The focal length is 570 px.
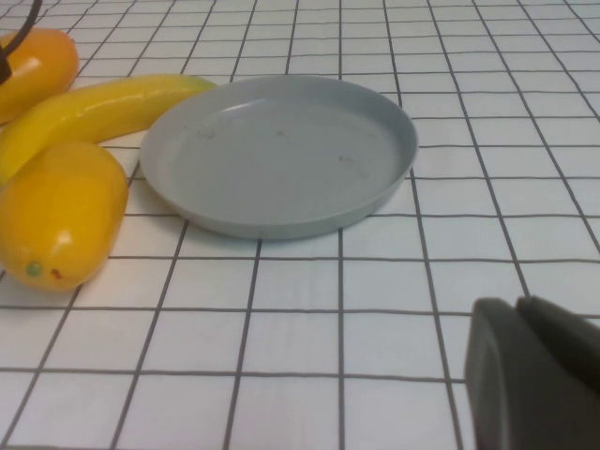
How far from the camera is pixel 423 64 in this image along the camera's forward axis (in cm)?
53.0

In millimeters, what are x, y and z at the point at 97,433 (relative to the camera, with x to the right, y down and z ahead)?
(-89, 87, 254)

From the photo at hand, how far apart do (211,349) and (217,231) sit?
0.085 meters

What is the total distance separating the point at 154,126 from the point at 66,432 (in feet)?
0.775

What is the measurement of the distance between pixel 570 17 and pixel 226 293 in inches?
19.96

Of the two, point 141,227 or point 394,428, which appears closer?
point 394,428

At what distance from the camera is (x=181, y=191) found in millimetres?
393

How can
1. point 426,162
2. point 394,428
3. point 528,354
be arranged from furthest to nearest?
point 426,162 → point 394,428 → point 528,354

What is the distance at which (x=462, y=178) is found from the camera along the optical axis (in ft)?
1.276

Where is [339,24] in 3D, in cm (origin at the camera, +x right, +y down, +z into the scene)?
(4.5, -22.8, 61.4)

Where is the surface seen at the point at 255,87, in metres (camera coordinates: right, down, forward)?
(-0.035, -0.122, 0.463)

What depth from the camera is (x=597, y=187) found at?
1.232 ft

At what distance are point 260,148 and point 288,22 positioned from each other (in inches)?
10.48

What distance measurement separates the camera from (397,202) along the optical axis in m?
0.372

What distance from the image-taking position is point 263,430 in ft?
0.824

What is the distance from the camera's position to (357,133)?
0.431 m

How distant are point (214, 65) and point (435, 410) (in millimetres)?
407

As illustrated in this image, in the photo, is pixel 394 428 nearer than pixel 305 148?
Yes

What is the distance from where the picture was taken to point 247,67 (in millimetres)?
541

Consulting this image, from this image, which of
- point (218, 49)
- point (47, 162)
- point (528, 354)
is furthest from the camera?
point (218, 49)

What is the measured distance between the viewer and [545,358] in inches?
3.51

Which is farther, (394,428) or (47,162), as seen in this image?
(47,162)

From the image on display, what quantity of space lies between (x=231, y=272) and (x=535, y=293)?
16.8cm
